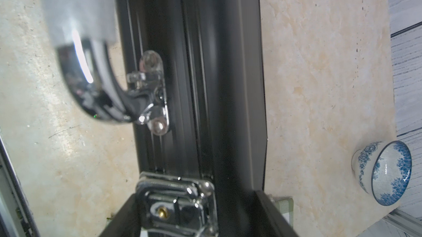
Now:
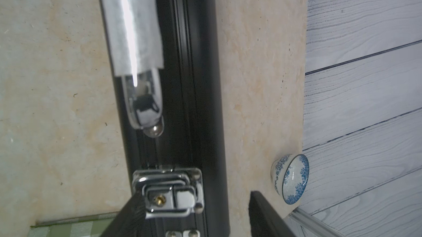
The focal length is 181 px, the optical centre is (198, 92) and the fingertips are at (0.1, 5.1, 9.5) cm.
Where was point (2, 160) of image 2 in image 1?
[79, 161]
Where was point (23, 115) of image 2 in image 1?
[89, 121]
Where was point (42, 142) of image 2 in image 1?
[106, 144]
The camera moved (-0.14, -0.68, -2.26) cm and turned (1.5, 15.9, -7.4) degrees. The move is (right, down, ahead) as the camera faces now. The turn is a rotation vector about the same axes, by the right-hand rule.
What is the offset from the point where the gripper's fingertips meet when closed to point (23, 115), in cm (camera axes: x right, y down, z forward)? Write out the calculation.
Same point in image 1: (89, 121)
Lens distortion: small
Without the rotation = (89, 121) rotated by (-1.5, -15.9, 7.4) degrees = (-1, 112)
Parallax in x = -1 - 23 = -24 px
Pixels from centre = -1 - 198 = -199 px
Depth = (focal length × move right - pixels from centre × move ahead) / parallax = (181 × (-0.14) - (-199) × (-2.26)) / (-24) = (-25.34 - 449.74) / (-24) = -475.08 / (-24) = 19.8 cm
Right of the camera ≈ -19.3 cm
Down from the camera ≈ 2.3 cm
Offset = (right, down, depth) - fingertips = (-19.3, 2.3, 19.8) - (0.1, 5.1, 9.5) = (-19.4, -2.8, 10.3) cm
Between the fingers? no
